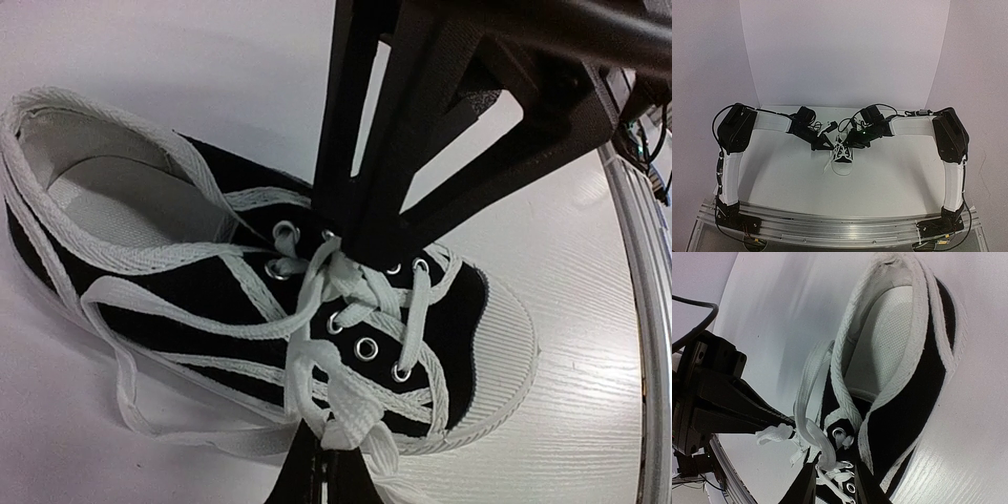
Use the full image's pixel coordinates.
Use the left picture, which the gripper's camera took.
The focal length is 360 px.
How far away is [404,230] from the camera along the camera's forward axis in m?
0.088

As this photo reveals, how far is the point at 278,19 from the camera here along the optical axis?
10.64 inches

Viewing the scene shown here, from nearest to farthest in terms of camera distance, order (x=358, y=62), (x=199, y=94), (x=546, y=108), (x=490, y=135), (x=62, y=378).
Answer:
(x=546, y=108)
(x=358, y=62)
(x=62, y=378)
(x=199, y=94)
(x=490, y=135)

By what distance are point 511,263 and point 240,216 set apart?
18.4cm

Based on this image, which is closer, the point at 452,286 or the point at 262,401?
the point at 262,401

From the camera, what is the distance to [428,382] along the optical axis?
0.123 meters

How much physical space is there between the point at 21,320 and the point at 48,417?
47 mm

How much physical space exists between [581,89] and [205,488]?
0.604 feet

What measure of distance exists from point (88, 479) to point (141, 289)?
10.2 cm

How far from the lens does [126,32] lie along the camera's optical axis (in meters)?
0.220

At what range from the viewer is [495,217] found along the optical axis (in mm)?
229

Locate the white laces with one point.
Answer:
[304,319]

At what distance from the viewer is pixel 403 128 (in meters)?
0.070

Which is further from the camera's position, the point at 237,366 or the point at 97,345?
the point at 97,345

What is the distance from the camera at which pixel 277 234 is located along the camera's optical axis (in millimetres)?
110

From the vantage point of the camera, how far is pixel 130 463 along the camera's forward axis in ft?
0.378

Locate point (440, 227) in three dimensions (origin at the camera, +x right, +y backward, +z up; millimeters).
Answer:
(29, -89, 5)

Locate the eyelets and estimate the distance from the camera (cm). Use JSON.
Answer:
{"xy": [365, 347], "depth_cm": 12.0}

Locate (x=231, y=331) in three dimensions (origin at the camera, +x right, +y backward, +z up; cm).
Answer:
(-2.6, -9.6, -2.4)
